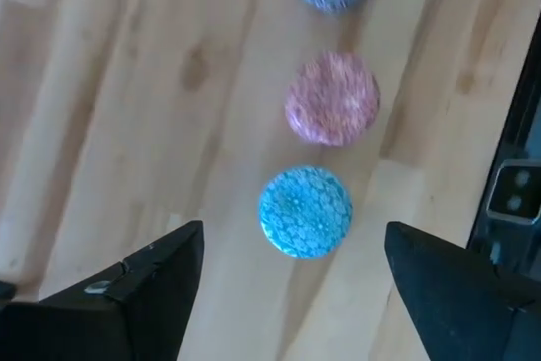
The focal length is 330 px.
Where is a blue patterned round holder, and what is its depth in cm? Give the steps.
Position in the image: (305, 202)
Edge pixels: (273, 179), (337, 244)
Apparent size = √((337 − 273)² + (244 − 179)²) = 91 px
True size ≈ 6.1 cm
Distance from the camera = focal length × true size ÷ apparent size = 330 × 6.1 ÷ 91 = 22.1 cm
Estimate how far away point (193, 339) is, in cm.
25.6
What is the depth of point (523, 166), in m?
0.23
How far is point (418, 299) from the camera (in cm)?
8.7
